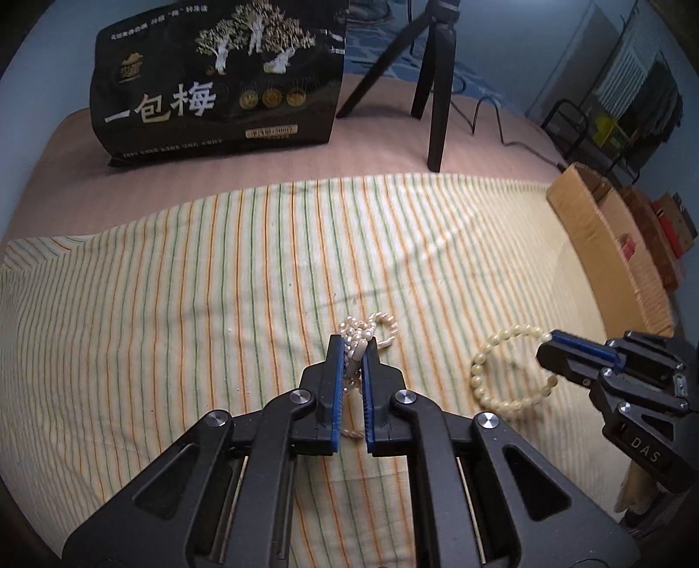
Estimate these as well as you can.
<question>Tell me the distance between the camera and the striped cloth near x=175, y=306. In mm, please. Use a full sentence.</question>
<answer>The striped cloth near x=175, y=306 sits 137mm from the camera.</answer>
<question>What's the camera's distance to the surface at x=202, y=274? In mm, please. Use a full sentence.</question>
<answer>The surface at x=202, y=274 is at a depth of 150mm.</answer>
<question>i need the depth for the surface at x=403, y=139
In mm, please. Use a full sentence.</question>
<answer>From the look of it, the surface at x=403, y=139 is 270mm from the camera.</answer>
